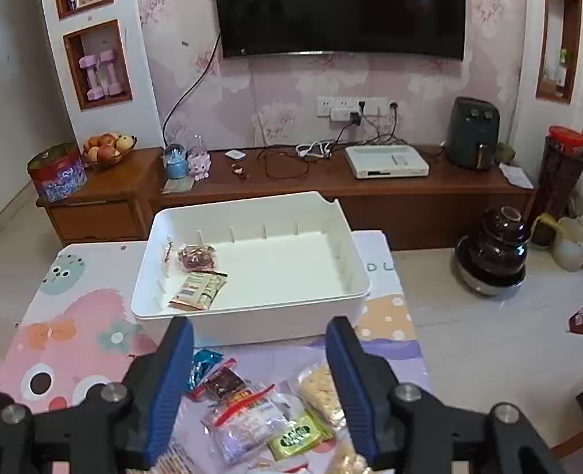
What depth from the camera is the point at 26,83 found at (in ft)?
6.668

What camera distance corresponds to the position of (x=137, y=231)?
4.323ft

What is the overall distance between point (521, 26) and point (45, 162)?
7.530 feet

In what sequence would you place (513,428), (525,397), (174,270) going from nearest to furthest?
(513,428)
(174,270)
(525,397)

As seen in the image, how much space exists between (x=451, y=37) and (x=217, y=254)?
1.424m

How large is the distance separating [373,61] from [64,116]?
2.777m

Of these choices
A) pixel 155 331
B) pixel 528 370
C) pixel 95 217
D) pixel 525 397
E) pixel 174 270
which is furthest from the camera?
pixel 95 217

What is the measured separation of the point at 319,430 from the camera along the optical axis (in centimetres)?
35.8

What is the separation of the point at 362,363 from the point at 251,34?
1486mm

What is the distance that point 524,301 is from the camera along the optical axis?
1310 millimetres

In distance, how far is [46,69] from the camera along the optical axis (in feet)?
7.387

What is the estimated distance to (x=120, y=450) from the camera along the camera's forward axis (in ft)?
0.189

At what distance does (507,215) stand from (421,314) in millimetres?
541

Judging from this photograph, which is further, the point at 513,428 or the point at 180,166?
the point at 180,166

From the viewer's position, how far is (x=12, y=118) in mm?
1944

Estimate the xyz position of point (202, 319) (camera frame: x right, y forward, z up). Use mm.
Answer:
(-109, 417, -102)

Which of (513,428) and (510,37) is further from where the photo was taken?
(510,37)

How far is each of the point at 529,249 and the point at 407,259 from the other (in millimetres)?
738

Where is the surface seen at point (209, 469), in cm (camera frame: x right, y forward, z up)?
(-8.8, 33.3, -26.9)

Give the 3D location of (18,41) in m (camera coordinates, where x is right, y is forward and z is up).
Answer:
(-2.114, 1.818, 1.569)

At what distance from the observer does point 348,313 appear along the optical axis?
45.4 cm

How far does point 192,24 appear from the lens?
1275 millimetres

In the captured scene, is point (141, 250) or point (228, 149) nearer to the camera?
point (141, 250)
